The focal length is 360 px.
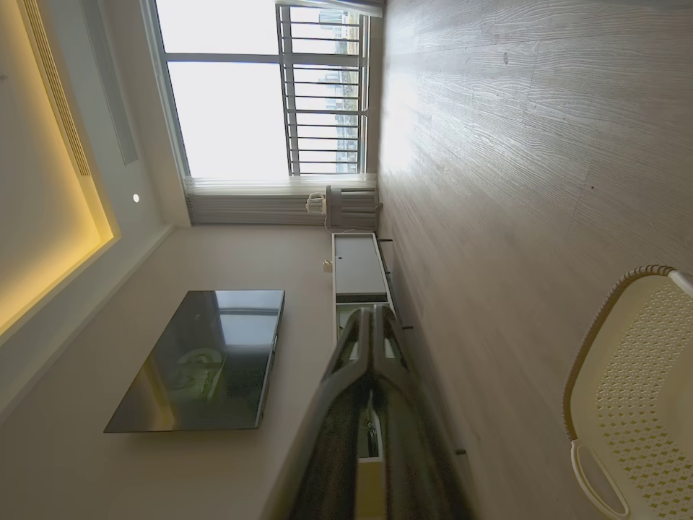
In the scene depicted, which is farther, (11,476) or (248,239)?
(248,239)

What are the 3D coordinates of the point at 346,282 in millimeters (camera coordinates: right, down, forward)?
(5, 136, 2187)

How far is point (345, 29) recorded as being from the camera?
3443 millimetres

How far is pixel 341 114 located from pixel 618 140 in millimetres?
3493

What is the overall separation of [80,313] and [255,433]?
198.4cm

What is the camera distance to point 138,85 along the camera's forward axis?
140.87 inches

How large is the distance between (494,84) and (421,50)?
101.3cm

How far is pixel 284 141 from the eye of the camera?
4.022m

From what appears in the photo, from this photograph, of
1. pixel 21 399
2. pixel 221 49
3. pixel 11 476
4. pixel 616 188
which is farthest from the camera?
pixel 221 49

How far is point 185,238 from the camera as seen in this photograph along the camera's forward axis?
3.938 m

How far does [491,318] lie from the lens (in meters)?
1.113

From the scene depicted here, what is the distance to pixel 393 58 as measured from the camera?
2704 mm

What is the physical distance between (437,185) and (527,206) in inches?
31.34

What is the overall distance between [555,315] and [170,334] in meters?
2.468

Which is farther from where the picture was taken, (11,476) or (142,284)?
(142,284)

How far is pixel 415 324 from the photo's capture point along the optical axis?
7.317 ft

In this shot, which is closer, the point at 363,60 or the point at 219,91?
the point at 363,60

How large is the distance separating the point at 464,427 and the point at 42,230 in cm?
317.5

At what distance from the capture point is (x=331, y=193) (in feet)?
11.166

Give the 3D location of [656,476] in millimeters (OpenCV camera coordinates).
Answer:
(406, 285, 429)

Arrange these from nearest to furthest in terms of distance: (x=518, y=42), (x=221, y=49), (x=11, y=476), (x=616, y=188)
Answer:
(x=616, y=188) → (x=518, y=42) → (x=11, y=476) → (x=221, y=49)

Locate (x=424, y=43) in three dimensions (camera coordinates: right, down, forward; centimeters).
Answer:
(39.7, -109.5, 176.3)

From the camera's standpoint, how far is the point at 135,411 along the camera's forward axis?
203.2 cm
